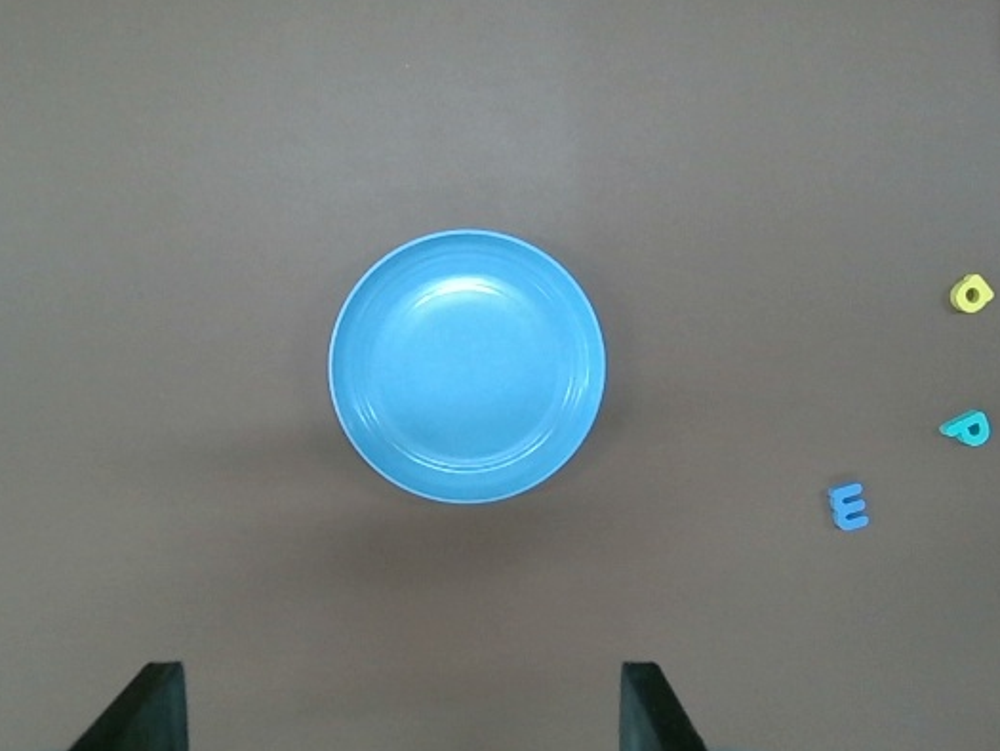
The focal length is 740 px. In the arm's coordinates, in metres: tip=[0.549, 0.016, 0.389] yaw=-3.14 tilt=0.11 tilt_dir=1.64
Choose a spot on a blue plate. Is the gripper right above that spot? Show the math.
Blue plate: at (469, 361)
Where the gripper would land: (433, 376)
Gap right in the picture ≈ 0.027 m
Gap up in the picture ≈ 0.011 m
Picture right, in the arm's axes = (cos(yaw), sin(yaw)) = (cos(-3.14), sin(-3.14)) = (-1.000, -0.002)
Picture up, in the arm's axes = (-sin(yaw), cos(yaw)) = (0.002, -1.000)
Move = gap right * picture right + gap up * picture up = 0.027 * (-1.000, -0.002) + 0.011 * (0.002, -1.000) = (-0.027, -0.011) m
Target = tip + move = (0.549, 0.016) + (-0.027, -0.011) = (0.522, 0.005) m
Distance to move = sqrt((-0.027)^2 + (-0.011)^2) = 0.029 m
Lined up (within 0.02 m)? 0.029 >= 0.02, so no
